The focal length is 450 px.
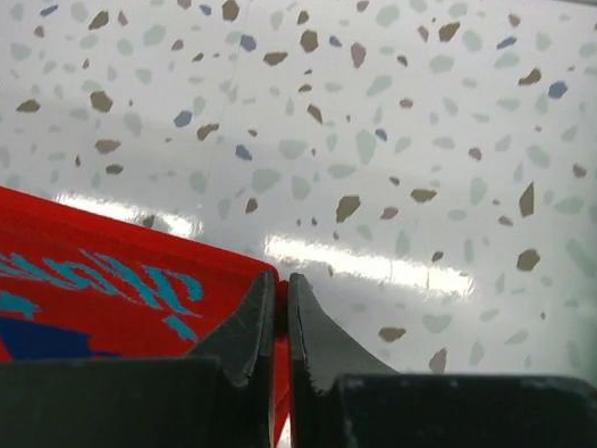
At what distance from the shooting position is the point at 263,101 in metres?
0.358

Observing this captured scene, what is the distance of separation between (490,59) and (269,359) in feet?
1.157

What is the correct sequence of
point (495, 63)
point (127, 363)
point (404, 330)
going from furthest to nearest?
1. point (495, 63)
2. point (404, 330)
3. point (127, 363)

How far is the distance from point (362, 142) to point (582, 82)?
7.02 inches

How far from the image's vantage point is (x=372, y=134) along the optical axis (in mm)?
353

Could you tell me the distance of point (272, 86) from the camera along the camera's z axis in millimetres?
359

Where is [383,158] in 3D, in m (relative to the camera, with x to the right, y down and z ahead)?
(0.066, -0.051, 0.350)

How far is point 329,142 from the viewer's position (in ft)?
1.158

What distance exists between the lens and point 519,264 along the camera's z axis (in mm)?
338

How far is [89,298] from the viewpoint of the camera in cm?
34.0

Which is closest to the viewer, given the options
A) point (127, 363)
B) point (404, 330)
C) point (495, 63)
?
point (127, 363)

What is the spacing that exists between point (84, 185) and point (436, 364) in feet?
1.006

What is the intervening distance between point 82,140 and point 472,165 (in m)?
0.312

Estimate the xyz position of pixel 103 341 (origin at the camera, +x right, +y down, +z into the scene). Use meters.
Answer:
(-0.149, 0.090, 0.335)

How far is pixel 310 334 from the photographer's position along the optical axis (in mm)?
91

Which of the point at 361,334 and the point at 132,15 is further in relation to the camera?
the point at 132,15

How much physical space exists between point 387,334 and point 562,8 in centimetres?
29.3

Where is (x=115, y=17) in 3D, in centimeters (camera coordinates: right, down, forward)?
(-15.4, -17.3, 37.0)

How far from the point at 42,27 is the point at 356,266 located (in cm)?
33.0

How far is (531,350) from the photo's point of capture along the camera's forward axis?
0.331 metres

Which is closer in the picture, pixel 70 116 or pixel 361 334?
pixel 361 334

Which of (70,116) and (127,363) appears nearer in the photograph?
(127,363)

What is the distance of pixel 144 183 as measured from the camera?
353 millimetres
